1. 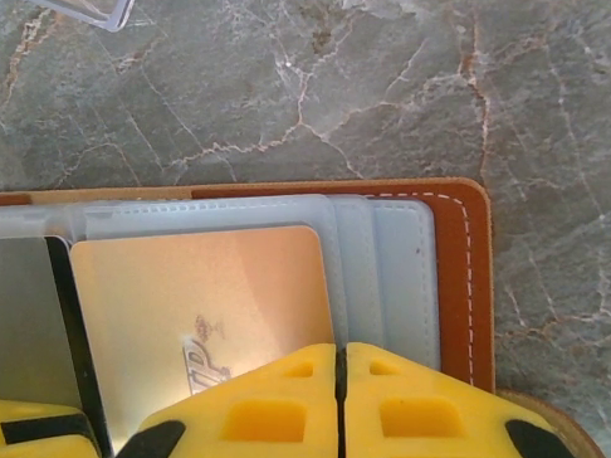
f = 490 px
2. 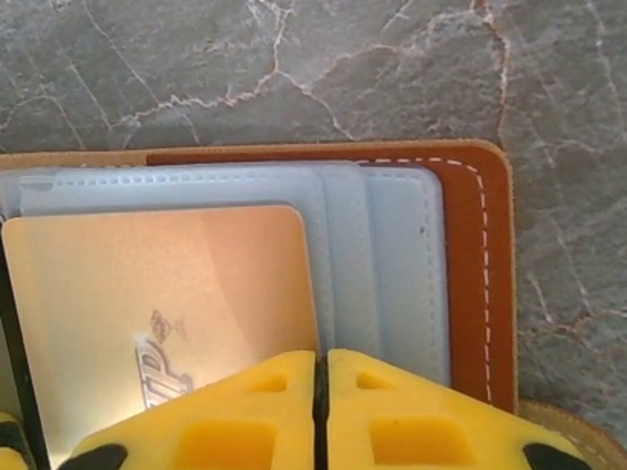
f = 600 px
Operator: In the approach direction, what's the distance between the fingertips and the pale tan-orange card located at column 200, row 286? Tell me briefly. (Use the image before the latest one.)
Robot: It's 0.010 metres.
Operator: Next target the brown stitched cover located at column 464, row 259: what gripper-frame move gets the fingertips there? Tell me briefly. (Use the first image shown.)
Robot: 0.021 metres to the right, 0.022 metres up and 0.003 metres forward, gripper frame.
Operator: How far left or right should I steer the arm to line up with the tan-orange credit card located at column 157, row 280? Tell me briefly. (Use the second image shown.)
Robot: Close to 0.027 metres to the left.
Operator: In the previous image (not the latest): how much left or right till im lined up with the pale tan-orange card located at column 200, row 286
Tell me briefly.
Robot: Should be 0.029 metres to the left.
